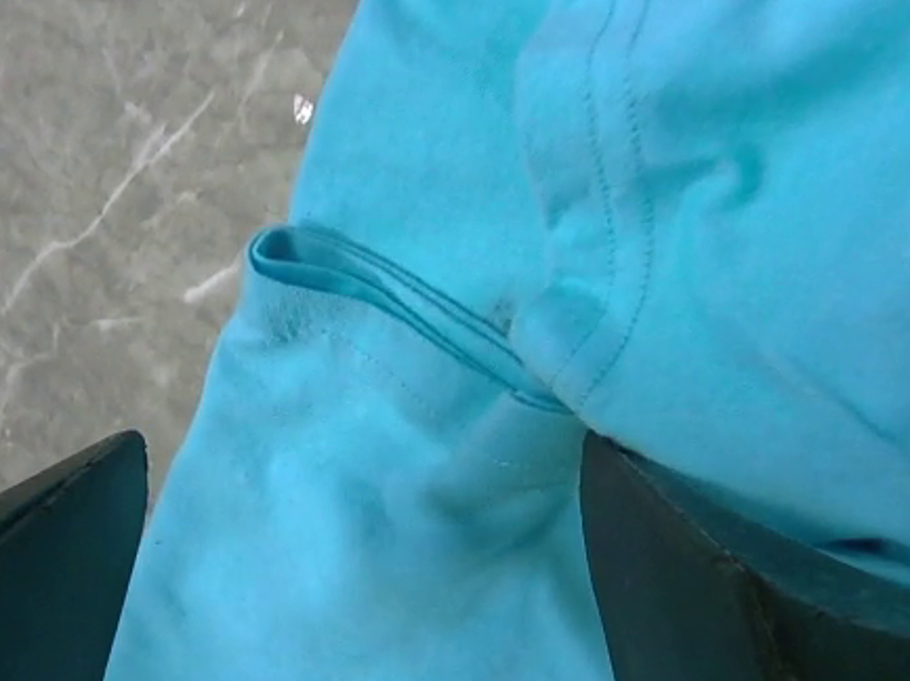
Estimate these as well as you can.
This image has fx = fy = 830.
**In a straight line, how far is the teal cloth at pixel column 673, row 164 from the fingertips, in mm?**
Estimated at 73 millimeters.

